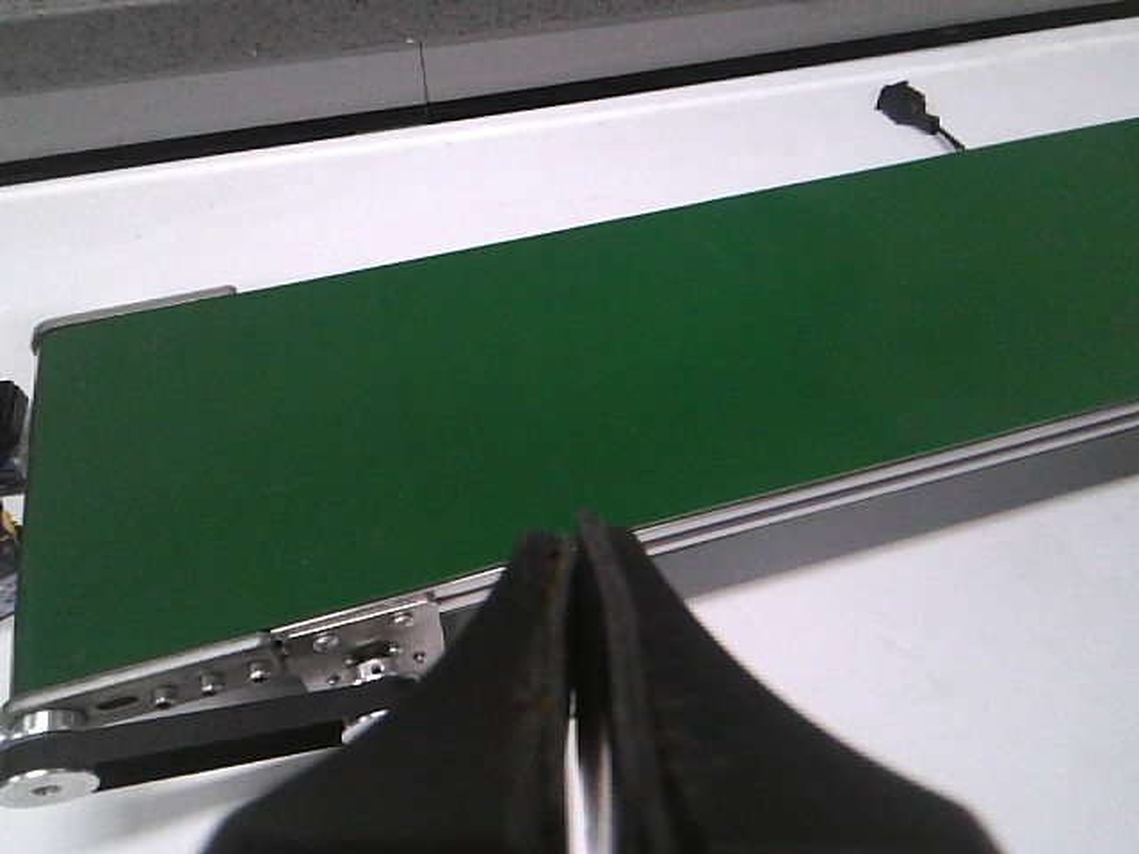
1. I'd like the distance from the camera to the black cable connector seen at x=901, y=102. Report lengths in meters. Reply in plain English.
It's 0.533 m away.
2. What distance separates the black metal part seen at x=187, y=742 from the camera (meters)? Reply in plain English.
Approximately 0.265 m.
